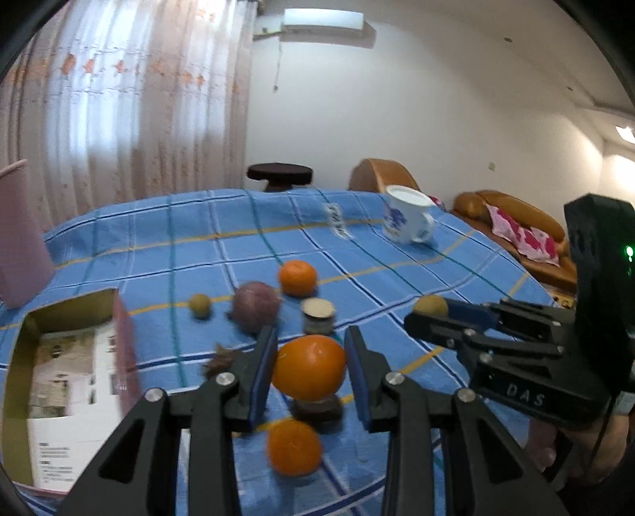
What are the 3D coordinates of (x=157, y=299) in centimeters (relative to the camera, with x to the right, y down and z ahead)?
(-18.2, 3.4, 24.6)

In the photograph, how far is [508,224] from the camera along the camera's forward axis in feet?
5.46

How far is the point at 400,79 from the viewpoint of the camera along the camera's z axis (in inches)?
70.44

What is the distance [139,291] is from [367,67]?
270.9 cm

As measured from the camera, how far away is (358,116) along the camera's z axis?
2.08 meters

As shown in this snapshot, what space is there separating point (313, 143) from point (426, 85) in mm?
1443

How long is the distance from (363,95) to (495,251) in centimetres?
235.6

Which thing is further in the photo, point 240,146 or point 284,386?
point 240,146

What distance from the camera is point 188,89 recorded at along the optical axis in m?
1.14

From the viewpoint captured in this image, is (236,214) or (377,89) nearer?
(236,214)

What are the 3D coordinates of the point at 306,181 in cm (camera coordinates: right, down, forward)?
(-4.0, -80.1, 204.9)

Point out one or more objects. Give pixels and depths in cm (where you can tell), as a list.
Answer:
- small yellow-green fruit (199,304): 23.3 cm
- purple round fruit (256,305): 21.2 cm
- open cardboard box (71,357)
- large orange (308,366): 10.6 cm
- short capped jar (318,315): 22.7 cm

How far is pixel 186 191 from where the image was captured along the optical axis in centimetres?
152.0

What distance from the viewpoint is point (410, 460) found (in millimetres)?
43

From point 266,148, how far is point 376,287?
2450 mm

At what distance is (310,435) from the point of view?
12.8 centimetres

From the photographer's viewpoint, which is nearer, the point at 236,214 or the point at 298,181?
the point at 236,214

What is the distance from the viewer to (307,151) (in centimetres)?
231.6
